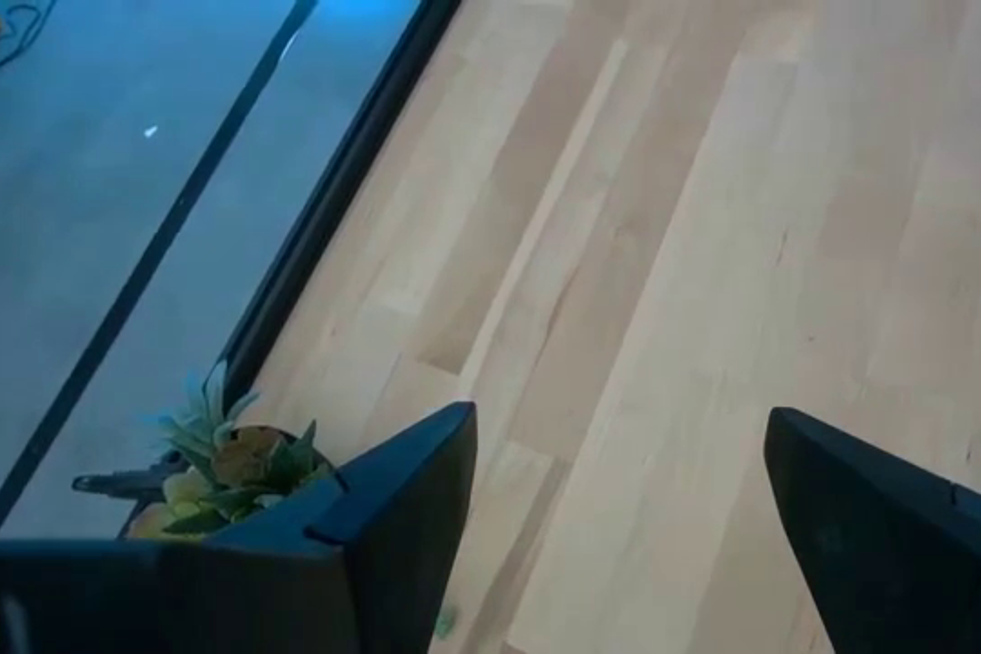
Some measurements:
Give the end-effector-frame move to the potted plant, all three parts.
7.0 inches to the left, 4.1 inches down and 5.8 inches forward
